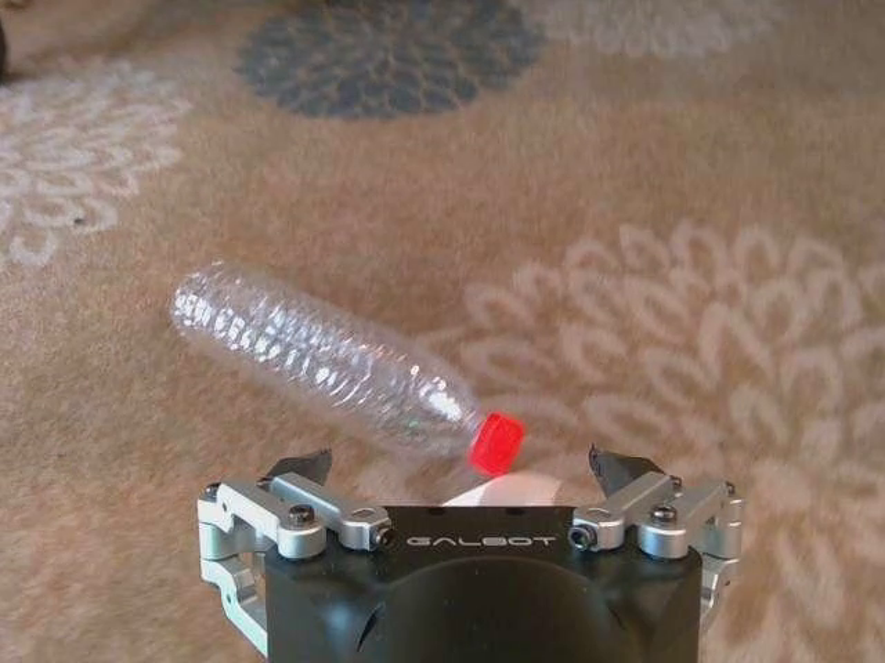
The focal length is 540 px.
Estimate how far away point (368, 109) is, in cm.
57.4
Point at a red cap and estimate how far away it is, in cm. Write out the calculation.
Location: (497, 442)
Endpoints: (484, 473), (509, 415)
Size in the image = sqrt((509 - 484)**2 + (473 - 415)**2) = 63 px
True size ~ 3.3 cm
Distance from the camera = focal length * true size / size in the image = 540 * 3.3 / 63 = 28.3 cm
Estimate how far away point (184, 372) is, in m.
0.364
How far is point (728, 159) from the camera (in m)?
0.487
